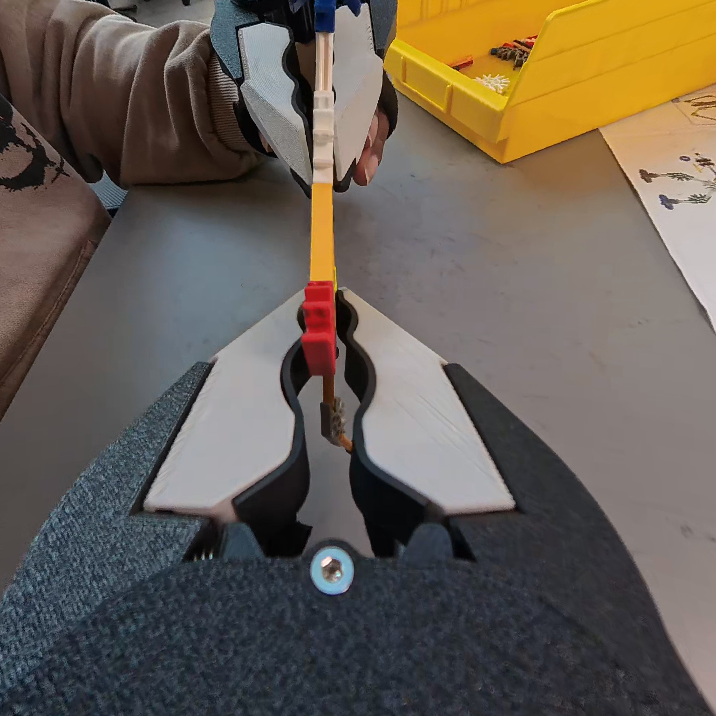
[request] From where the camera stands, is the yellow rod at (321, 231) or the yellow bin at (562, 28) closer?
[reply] the yellow rod
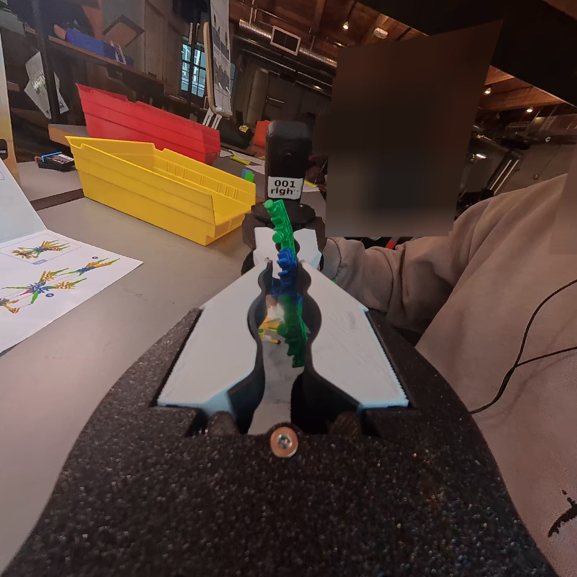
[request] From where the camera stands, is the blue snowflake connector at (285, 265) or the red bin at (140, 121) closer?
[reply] the blue snowflake connector
